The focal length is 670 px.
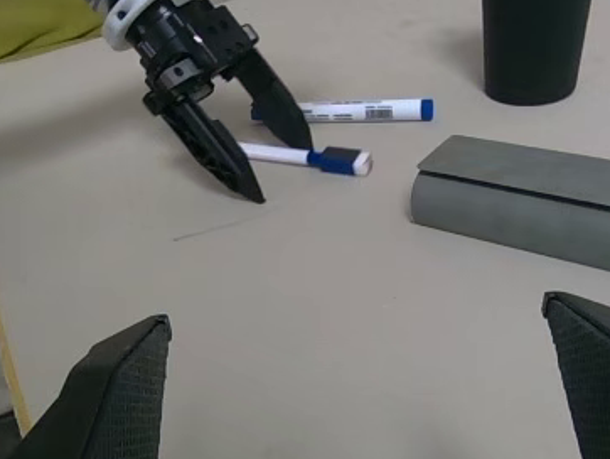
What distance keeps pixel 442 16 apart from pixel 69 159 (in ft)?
1.202

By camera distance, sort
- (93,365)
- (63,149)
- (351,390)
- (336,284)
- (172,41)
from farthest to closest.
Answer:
1. (63,149)
2. (172,41)
3. (336,284)
4. (351,390)
5. (93,365)

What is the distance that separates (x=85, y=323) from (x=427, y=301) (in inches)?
6.34

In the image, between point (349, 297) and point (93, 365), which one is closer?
point (93, 365)

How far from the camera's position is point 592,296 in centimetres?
27.8

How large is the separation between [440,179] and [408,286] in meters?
0.063

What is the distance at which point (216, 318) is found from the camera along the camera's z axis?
0.972 ft

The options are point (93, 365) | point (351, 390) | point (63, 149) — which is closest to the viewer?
point (93, 365)

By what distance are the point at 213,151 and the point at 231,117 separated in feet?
0.411

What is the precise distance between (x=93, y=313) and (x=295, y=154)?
0.166 meters

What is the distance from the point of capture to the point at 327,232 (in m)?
0.347

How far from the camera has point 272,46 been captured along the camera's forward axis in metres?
0.625

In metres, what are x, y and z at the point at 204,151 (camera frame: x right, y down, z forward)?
(-0.058, -0.045, 0.390)

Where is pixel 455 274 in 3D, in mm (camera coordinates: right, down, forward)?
(69, 21, 302)

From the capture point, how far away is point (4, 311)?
13.10 inches

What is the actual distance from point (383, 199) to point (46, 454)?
298mm

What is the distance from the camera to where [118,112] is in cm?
53.8

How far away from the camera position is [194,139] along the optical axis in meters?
0.388

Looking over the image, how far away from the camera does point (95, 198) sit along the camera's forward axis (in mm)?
420

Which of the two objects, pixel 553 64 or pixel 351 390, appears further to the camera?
pixel 553 64

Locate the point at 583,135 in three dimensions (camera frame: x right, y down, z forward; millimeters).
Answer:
(167, -56, 400)

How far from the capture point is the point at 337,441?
230 mm

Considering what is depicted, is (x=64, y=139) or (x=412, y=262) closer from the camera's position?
(x=412, y=262)
